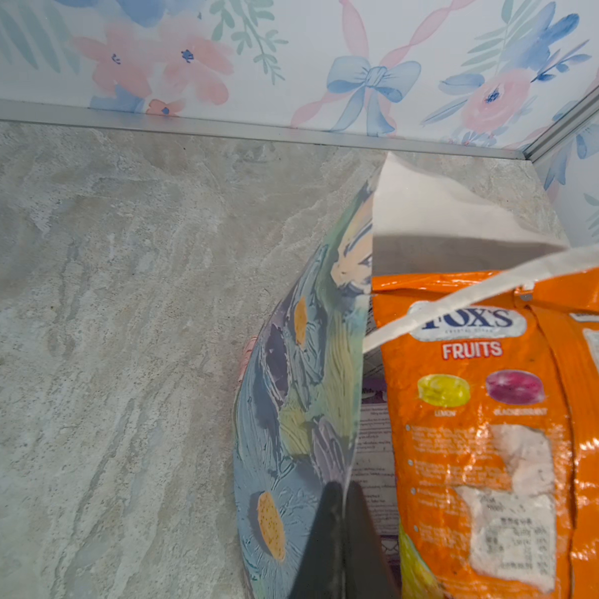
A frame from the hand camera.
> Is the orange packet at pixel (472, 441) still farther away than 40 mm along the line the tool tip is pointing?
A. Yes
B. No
B
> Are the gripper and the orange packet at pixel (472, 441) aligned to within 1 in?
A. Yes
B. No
B
